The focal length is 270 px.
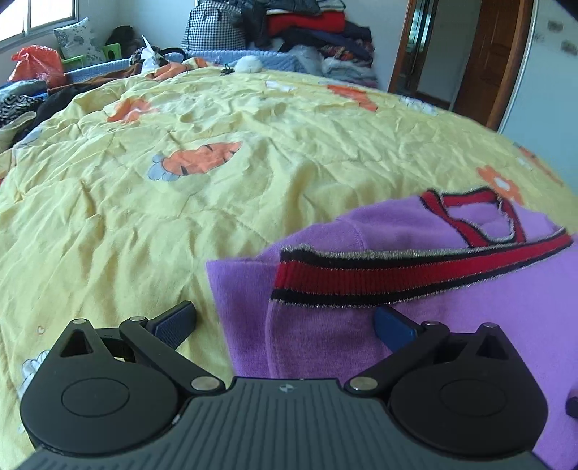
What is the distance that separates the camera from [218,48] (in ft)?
4.414

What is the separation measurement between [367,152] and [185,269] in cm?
24.7

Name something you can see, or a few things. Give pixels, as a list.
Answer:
- band [397, 271]

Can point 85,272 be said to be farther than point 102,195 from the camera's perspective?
No

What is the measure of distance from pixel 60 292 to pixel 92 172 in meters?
0.136

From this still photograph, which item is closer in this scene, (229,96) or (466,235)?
(466,235)

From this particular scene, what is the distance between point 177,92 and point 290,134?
0.250m

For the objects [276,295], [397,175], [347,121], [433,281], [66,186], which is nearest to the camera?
[276,295]

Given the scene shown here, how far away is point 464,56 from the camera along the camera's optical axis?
8.047 ft

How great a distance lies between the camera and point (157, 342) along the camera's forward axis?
77 mm

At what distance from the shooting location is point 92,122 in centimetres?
27.9

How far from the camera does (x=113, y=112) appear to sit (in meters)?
0.304

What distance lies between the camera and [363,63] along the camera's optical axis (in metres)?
1.599

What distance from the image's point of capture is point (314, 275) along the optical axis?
0.474 feet

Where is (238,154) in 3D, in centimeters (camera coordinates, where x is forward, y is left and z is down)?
(24.9, 4.6, -8.5)

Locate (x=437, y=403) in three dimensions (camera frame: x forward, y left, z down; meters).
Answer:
(0.048, -0.036, 0.039)

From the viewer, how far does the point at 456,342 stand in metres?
0.078

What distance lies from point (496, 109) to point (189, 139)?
1.634 meters
